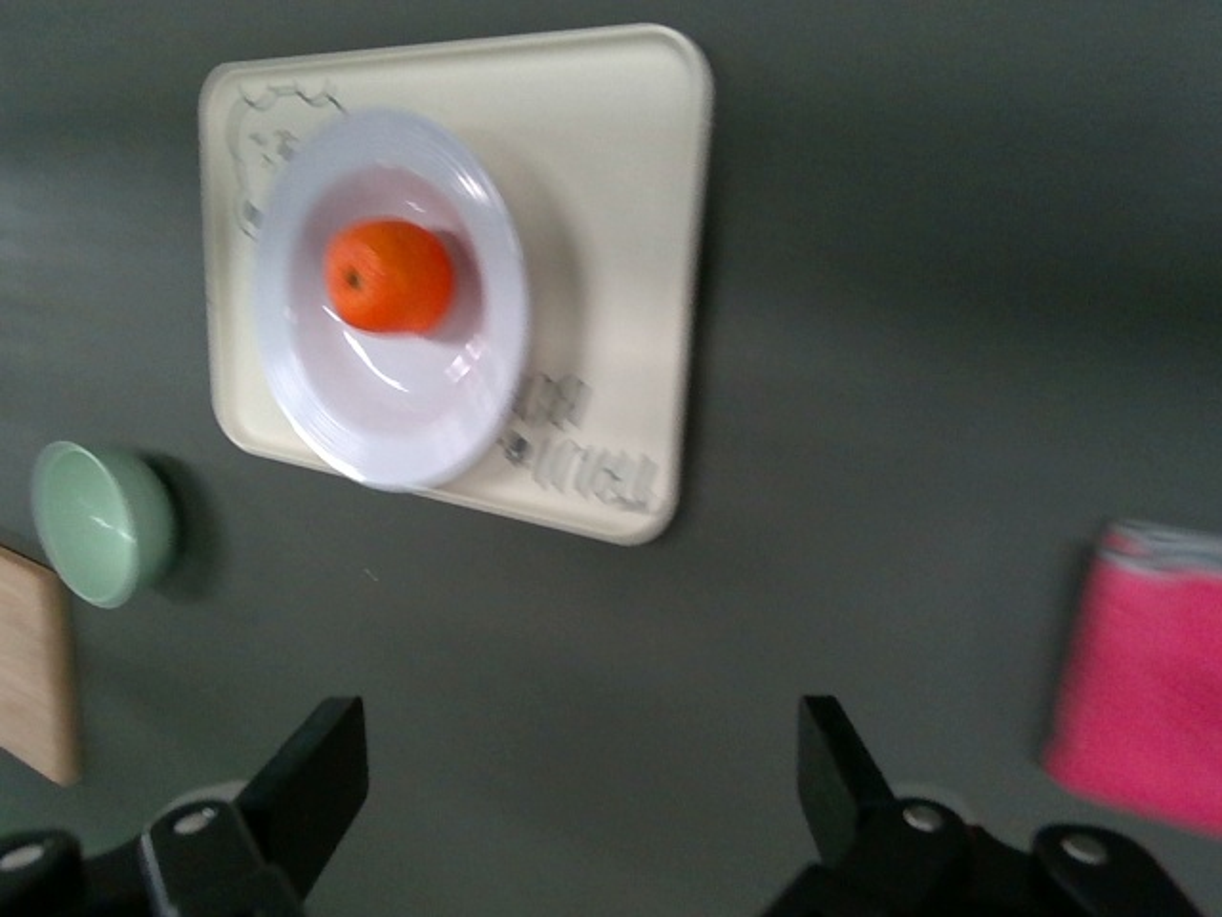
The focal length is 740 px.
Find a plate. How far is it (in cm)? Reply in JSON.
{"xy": [306, 390], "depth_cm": 48.7}
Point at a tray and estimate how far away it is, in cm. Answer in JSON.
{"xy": [640, 211], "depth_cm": 38.7}
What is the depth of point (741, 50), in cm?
35.2
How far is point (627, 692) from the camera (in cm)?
44.0
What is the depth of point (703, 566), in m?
0.403
